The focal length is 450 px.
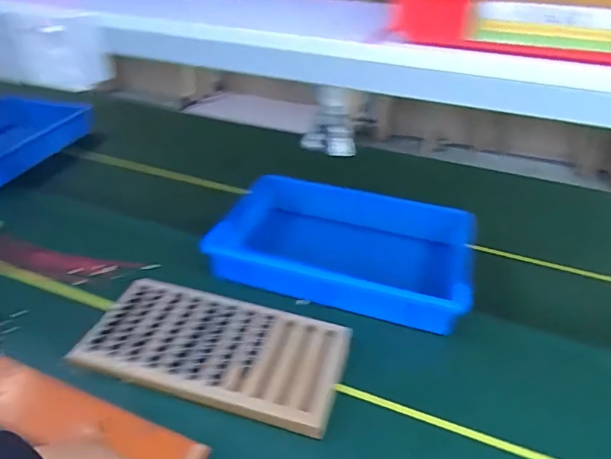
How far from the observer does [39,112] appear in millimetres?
1100

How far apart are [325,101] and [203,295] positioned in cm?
35.9

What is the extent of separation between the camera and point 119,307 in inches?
26.37

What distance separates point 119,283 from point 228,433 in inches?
12.66

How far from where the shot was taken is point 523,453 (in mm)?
550

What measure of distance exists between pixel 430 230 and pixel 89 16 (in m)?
0.665

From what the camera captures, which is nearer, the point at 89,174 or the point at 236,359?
the point at 236,359

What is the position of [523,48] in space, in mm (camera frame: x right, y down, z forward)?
(201, -168, 418)

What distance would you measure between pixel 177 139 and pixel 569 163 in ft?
7.510

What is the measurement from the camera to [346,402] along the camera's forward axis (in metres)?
0.603

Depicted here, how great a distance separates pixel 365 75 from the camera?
0.446 m

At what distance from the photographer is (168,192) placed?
1044 mm

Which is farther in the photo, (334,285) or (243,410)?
(334,285)

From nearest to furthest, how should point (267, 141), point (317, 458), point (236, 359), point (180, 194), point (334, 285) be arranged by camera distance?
point (317, 458) → point (236, 359) → point (334, 285) → point (180, 194) → point (267, 141)

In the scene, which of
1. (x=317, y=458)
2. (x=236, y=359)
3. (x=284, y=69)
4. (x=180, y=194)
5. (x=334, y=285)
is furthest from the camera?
(x=180, y=194)

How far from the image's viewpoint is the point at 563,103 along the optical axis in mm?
428

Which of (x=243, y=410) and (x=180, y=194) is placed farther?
(x=180, y=194)

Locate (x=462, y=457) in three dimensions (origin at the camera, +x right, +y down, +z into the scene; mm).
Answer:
(187, 272, 539)

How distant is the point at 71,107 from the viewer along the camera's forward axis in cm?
108.1

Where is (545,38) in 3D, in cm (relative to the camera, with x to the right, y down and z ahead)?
(21.7, -17.2, 40.8)

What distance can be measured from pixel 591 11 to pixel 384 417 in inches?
19.29

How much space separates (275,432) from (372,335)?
24.5 cm

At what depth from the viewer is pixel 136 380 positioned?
586mm
